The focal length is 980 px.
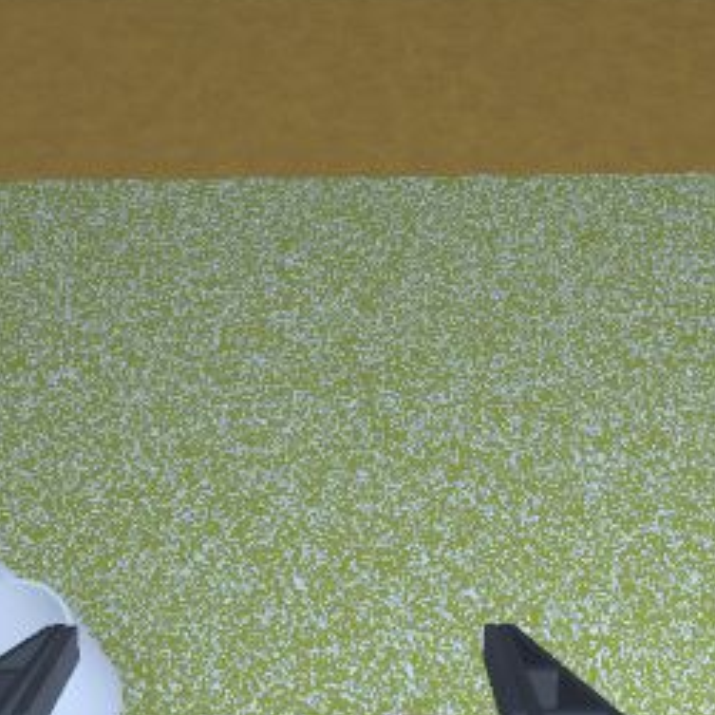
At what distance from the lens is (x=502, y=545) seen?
0.67m

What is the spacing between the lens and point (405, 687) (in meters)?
0.61

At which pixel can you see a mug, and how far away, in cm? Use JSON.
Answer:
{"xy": [1, 628], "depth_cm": 58.7}

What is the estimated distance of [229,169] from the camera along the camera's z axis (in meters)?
2.25

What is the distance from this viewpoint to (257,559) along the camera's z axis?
26.40 inches

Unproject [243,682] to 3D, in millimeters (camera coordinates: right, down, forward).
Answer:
(-73, 207, 621)

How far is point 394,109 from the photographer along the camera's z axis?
2.34 metres

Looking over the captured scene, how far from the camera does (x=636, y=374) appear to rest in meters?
0.74

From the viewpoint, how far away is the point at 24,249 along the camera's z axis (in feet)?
2.80

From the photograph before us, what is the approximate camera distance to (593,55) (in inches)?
95.50
